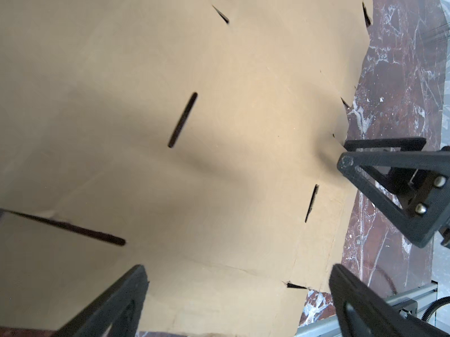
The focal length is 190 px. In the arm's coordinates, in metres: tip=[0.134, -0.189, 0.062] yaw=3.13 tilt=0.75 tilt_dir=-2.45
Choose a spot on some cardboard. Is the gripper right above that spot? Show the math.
Cardboard: pixel (87, 74)
Spot straight below the gripper: (199, 242)
Offset right in the picture ≈ -0.061 m
Offset up in the picture ≈ 0.096 m
Picture right, in the arm's axes = (cos(yaw), sin(yaw)) = (cos(3.13), sin(3.13)) = (-1.000, 0.012)
Picture up, in the arm's axes = (-sin(yaw), cos(yaw)) = (-0.012, -1.000)
Move = offset right × picture right + offset up × picture up = -0.061 × (-1.000, 0.012) + 0.096 × (-0.012, -1.000) = (0.060, -0.097) m
Target = tip + move = (0.134, -0.189) + (0.060, -0.097) = (0.194, -0.286) m
Length of the move = √(0.060² + (-0.097)²) = 0.114 m
Lined up (within 0.02 m)? 0.114 ≥ 0.02, so no
